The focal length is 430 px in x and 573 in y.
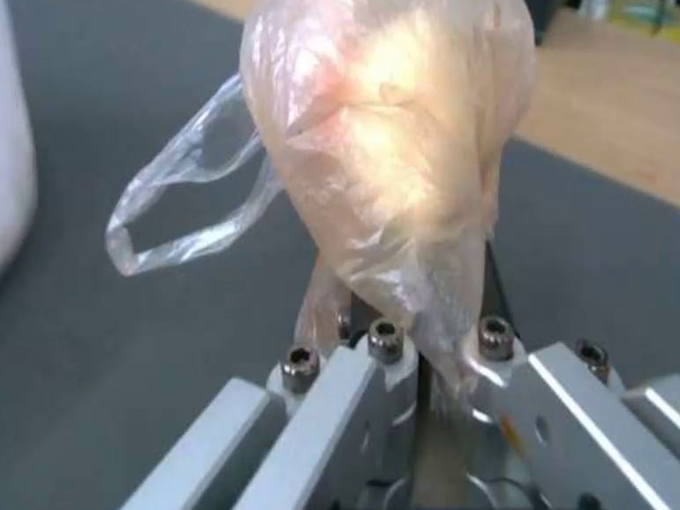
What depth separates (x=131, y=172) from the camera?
0.733 feet

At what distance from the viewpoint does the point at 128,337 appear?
0.555ft

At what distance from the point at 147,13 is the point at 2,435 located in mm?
257

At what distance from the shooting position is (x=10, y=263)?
0.188 meters

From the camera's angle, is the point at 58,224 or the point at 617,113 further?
the point at 617,113

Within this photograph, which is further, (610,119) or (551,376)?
(610,119)

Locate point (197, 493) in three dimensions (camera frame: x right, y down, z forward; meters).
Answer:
(-0.020, 0.025, 0.064)

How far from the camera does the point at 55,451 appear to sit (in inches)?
5.72

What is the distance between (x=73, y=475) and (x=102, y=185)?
0.370 feet

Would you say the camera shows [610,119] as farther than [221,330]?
Yes

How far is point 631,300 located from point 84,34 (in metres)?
0.353

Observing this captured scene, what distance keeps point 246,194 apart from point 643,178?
0.233 m

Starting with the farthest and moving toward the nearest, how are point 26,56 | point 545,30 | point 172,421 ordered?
point 545,30 > point 26,56 > point 172,421

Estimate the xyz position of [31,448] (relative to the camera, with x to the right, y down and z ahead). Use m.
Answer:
(-0.097, 0.046, 0.145)

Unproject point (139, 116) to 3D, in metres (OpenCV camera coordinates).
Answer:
(-0.113, -0.060, 0.252)

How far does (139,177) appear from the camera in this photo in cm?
22.2

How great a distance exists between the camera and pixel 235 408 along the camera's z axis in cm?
7.6

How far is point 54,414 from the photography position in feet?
0.498

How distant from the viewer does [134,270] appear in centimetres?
18.7

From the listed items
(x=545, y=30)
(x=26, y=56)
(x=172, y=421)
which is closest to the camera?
(x=172, y=421)

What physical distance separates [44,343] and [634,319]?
0.239m

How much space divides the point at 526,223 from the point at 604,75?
0.643 ft

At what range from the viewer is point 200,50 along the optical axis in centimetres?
30.3
